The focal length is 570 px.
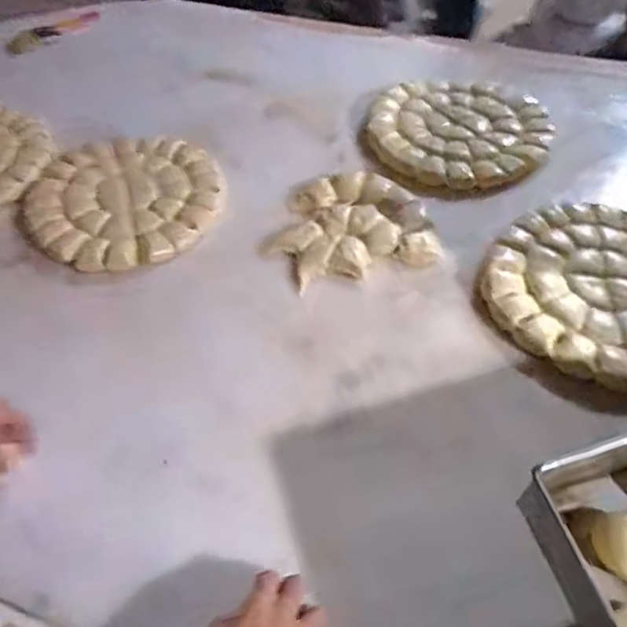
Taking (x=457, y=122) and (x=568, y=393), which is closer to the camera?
(x=568, y=393)

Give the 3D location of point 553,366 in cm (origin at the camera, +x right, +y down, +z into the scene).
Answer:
(27.1, 6.0, 64.6)

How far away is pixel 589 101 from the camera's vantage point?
1020 millimetres

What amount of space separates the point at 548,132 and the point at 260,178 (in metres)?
0.588

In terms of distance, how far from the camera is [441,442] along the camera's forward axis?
625 millimetres

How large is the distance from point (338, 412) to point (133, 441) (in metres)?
0.236

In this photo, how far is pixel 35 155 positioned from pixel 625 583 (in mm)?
974

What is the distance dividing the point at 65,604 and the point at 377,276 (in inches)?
19.58

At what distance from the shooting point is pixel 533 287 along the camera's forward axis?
70.7cm

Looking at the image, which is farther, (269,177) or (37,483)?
(269,177)

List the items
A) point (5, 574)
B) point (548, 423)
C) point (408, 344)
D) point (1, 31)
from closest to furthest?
1. point (5, 574)
2. point (548, 423)
3. point (408, 344)
4. point (1, 31)

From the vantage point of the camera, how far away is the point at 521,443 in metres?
0.609

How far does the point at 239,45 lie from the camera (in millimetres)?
1238

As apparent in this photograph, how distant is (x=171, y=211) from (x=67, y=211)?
145 millimetres

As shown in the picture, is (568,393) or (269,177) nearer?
(568,393)

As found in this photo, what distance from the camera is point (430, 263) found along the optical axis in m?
0.750

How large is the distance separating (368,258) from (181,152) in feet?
1.181

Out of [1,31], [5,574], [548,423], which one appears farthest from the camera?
[1,31]

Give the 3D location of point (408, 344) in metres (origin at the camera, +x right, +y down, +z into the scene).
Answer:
(0.116, 0.038, 0.698)

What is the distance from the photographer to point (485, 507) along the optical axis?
0.592 meters

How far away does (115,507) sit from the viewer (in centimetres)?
59.5

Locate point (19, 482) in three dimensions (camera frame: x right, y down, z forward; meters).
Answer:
(-0.320, 0.183, 0.623)

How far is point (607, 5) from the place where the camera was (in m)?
2.184
